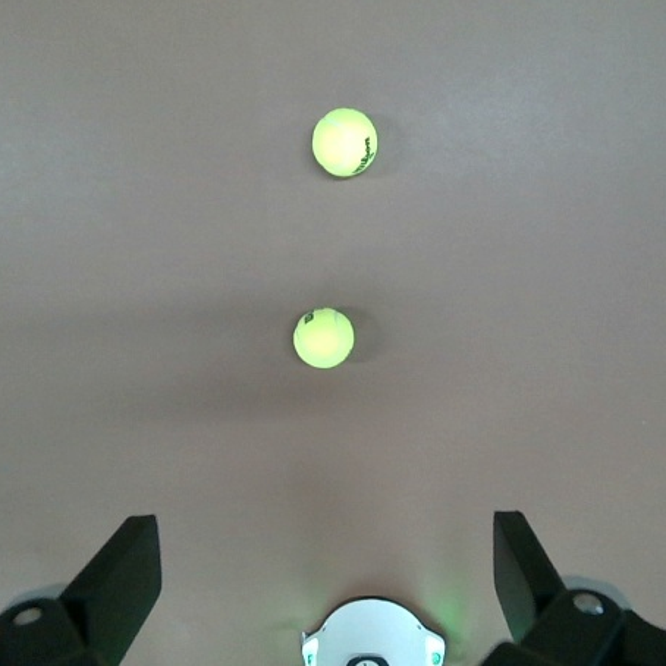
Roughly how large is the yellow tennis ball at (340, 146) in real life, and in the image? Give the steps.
Real span ≈ 6.7 cm
Edges: (321, 166), (368, 119)
Apparent span = √((368 - 321)² + (166 - 119)²) = 66 px
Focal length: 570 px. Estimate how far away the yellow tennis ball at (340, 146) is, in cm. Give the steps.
Distance from the camera = focal length · real span / apparent span = 570 · 6.7 / 66 = 57.9 cm
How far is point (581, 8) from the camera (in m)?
0.58
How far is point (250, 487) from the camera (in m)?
0.72
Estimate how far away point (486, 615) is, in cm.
74.3
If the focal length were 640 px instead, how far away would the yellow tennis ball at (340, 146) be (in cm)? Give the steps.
Distance from the camera = focal length · real span / apparent span = 640 · 6.7 / 66 = 65.0 cm
